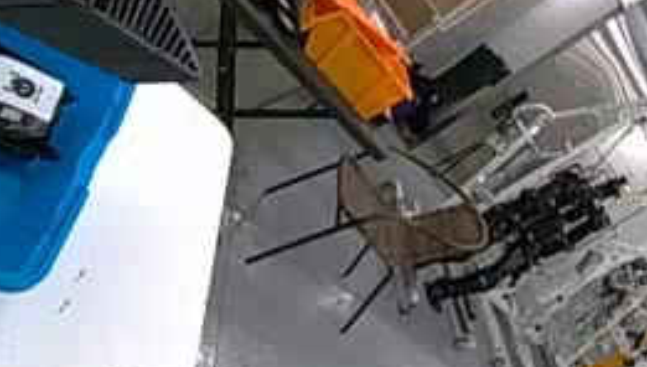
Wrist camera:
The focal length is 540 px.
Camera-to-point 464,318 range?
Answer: 11.4 feet
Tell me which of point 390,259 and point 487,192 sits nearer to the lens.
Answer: Point 390,259
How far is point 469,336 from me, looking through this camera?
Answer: 10.7 feet
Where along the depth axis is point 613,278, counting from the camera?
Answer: 11.7 feet
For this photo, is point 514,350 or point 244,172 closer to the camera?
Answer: Point 244,172
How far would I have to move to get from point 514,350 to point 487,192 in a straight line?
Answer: 4.5 feet
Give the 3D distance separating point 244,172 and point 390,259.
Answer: 2.6 feet
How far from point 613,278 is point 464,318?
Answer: 3.8 feet
